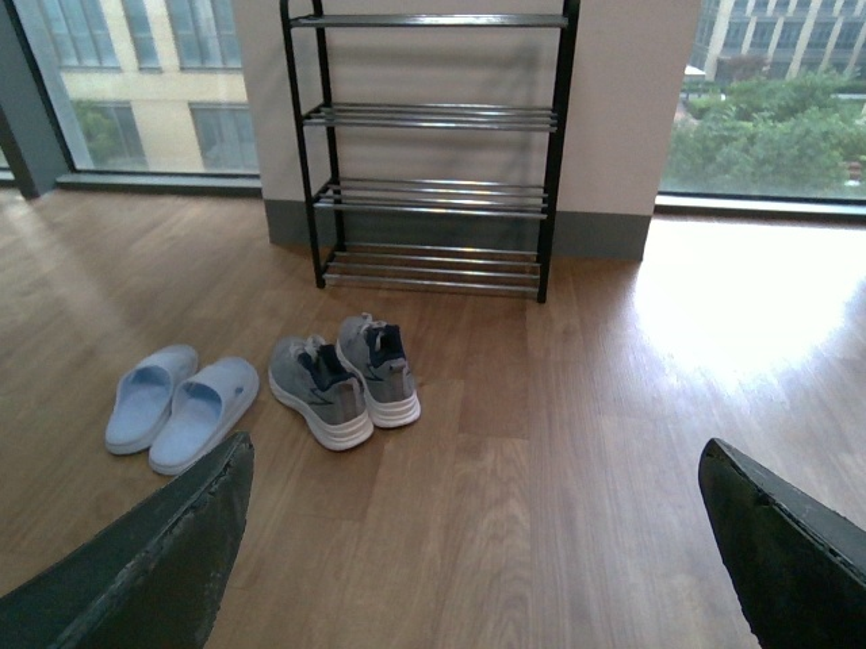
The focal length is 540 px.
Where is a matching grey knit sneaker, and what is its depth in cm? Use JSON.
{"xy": [368, 344], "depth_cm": 79.2}
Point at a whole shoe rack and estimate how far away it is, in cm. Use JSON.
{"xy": [353, 262], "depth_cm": 125.7}
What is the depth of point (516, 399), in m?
0.87
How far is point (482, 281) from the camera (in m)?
1.18
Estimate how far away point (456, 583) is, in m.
0.61
